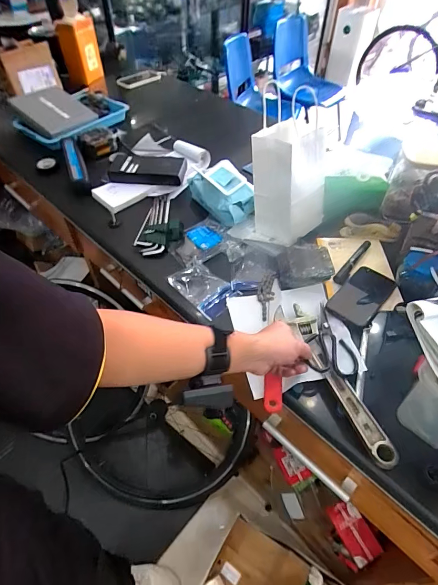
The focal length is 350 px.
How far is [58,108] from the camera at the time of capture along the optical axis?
3.633ft

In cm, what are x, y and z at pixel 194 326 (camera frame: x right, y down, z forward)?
(-3.1, 4.4, 45.4)

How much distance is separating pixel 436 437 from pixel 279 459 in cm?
76.4

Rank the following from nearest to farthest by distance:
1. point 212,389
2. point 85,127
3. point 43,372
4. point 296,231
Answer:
1. point 43,372
2. point 212,389
3. point 296,231
4. point 85,127

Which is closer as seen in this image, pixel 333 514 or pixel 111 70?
pixel 333 514

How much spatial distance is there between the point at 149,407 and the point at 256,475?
45.2 centimetres

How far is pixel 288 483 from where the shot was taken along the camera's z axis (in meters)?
1.151

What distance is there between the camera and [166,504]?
1.237m

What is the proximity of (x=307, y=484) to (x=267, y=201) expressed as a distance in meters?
0.914

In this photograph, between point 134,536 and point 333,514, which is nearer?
point 333,514

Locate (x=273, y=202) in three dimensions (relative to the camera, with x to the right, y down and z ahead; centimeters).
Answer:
(12.0, -19.9, 78.2)

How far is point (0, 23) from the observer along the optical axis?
1500mm

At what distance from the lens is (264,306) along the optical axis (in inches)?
27.72

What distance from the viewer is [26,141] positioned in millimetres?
1182

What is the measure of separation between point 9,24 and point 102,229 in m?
1.295

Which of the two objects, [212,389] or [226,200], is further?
[226,200]

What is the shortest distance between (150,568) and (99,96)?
157.6 cm

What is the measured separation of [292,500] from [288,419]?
0.581 meters

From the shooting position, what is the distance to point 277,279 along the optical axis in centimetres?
73.5

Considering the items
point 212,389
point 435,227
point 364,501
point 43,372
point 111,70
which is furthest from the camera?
point 111,70

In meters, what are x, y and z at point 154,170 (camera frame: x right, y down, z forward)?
(-0.178, -0.336, 0.969)

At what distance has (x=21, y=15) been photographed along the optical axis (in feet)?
4.531

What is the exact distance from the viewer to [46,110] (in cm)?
114.3
